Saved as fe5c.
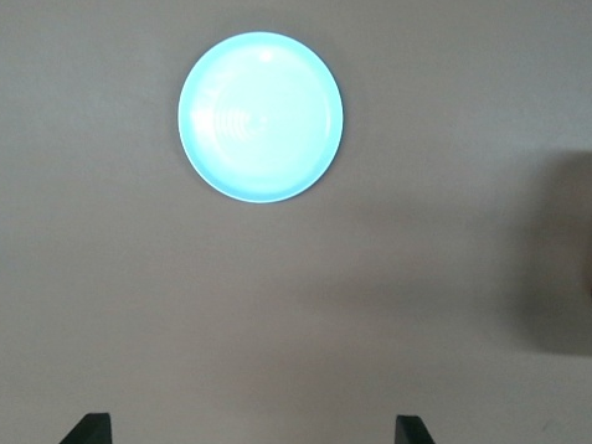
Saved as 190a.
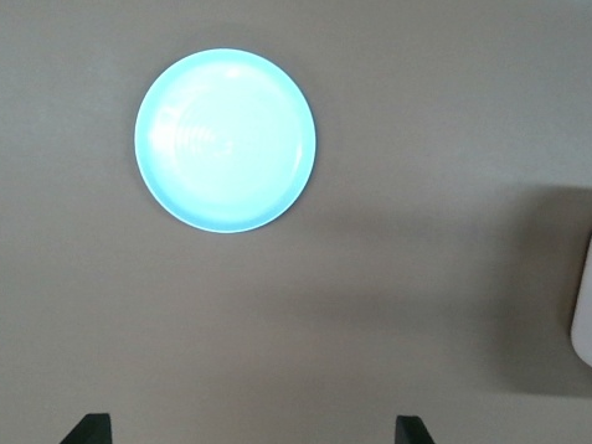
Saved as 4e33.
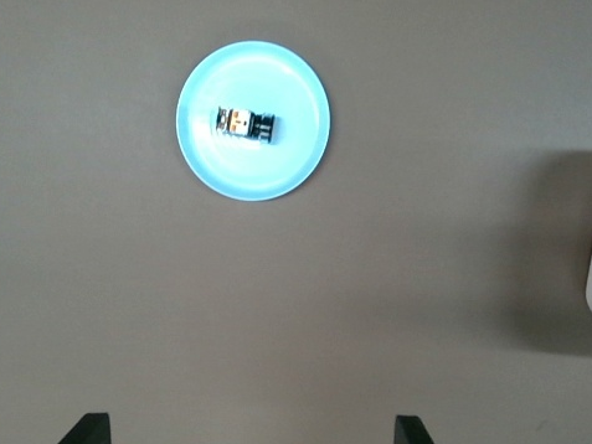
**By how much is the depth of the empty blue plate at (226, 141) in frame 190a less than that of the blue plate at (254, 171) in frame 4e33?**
9.1 cm

